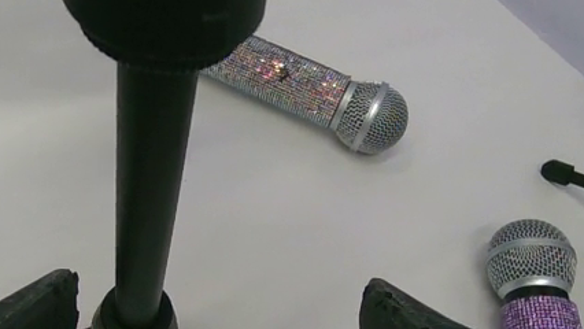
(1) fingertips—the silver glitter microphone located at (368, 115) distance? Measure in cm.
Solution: Around 24.8 centimeters to the silver glitter microphone located at (368, 115).
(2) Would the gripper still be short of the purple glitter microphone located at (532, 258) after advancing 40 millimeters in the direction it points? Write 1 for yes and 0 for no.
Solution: 1
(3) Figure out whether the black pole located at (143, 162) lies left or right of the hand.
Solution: The black pole located at (143, 162)? left.
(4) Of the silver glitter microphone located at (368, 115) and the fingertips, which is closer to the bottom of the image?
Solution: The fingertips are nearer the bottom of the image than the silver glitter microphone located at (368, 115).
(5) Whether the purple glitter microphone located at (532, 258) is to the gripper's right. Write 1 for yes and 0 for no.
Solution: 1
